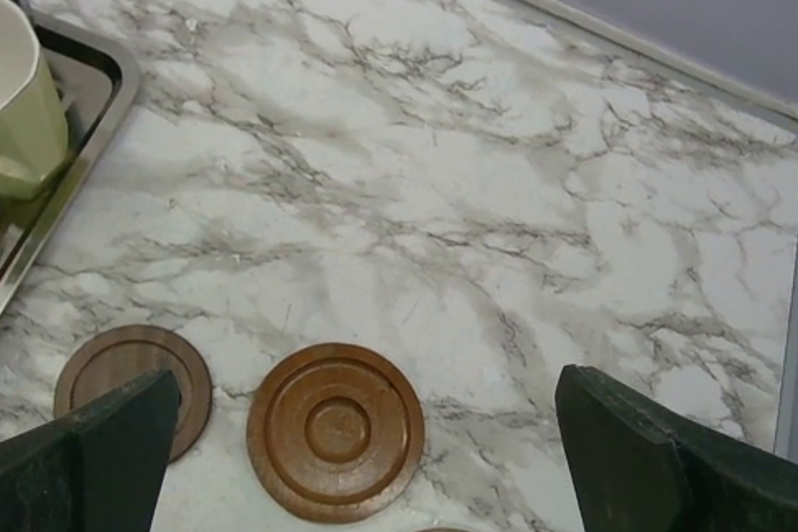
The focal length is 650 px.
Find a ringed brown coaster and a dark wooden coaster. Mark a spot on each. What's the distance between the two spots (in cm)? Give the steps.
Ringed brown coaster: pixel (336, 434), depth ≈ 40.2 cm
Dark wooden coaster: pixel (132, 351), depth ≈ 39.3 cm
Gap across the image ≈ 13.4 cm
Depth gap = 40.2 - 39.3 = 0.9 cm
Total distance = √(gap across the image² + depth gap²) = √(13.4² + 0.9²) = 13.4 cm
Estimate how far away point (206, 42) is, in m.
0.483
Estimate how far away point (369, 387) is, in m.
0.410
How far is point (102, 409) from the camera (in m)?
0.113
